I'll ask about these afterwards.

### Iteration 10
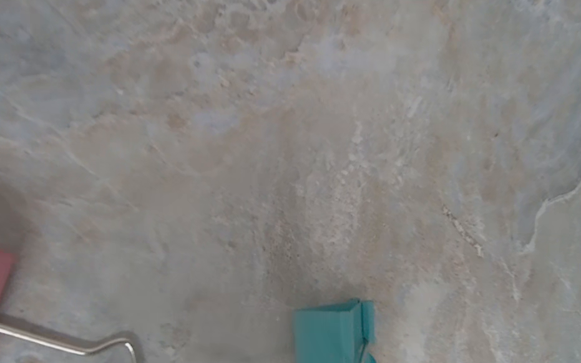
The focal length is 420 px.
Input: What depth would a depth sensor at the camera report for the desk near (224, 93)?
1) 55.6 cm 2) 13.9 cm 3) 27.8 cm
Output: 2
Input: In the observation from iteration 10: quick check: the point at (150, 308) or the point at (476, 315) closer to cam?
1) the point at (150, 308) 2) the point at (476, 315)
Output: 1
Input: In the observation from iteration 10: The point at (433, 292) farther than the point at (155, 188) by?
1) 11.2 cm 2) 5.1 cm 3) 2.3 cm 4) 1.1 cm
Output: 3

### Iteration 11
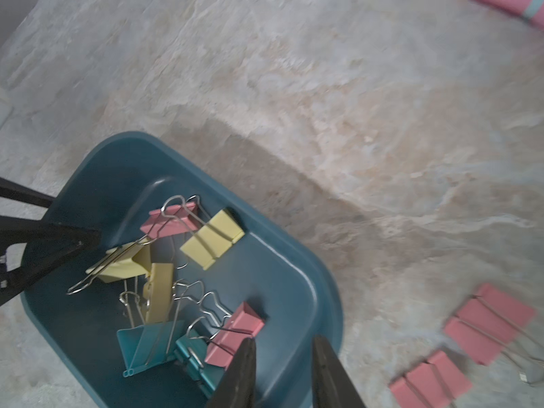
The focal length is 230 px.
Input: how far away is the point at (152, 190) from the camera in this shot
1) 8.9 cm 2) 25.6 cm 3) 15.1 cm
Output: 2
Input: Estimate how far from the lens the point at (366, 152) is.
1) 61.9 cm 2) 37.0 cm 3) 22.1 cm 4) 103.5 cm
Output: 3
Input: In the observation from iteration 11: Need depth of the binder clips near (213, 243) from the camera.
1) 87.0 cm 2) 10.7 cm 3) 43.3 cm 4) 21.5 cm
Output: 4
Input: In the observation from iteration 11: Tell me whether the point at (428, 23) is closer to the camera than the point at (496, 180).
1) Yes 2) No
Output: 2

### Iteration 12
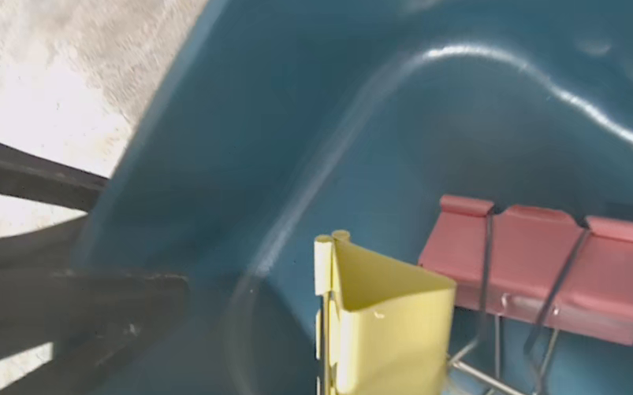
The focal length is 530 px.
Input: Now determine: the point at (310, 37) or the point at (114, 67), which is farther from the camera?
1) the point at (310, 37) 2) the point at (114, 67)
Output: 2
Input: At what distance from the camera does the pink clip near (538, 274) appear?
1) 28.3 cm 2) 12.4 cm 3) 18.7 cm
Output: 2
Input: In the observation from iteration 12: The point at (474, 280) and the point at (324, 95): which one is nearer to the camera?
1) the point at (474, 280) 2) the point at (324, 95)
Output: 1
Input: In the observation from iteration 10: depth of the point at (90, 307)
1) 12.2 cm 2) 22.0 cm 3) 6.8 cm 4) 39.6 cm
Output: 1

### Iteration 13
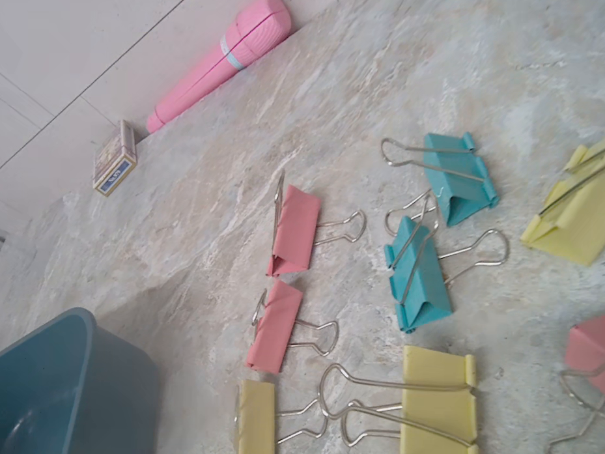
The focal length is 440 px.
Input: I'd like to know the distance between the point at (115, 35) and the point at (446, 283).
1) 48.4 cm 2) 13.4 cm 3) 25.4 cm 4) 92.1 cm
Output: 1
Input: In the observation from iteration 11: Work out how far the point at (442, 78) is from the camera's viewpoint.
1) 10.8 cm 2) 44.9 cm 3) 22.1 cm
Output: 3
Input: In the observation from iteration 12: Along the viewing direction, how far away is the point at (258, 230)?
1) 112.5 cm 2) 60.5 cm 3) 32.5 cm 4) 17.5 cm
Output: 4
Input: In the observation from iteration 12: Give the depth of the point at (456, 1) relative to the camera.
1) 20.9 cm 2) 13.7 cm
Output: 2
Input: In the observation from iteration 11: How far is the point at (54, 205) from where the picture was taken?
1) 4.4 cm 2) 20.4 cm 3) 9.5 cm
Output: 2
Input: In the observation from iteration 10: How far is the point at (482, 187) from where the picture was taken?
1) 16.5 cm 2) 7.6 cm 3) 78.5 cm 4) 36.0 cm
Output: 1
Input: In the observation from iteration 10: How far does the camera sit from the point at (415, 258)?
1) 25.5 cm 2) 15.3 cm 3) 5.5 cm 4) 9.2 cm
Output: 2
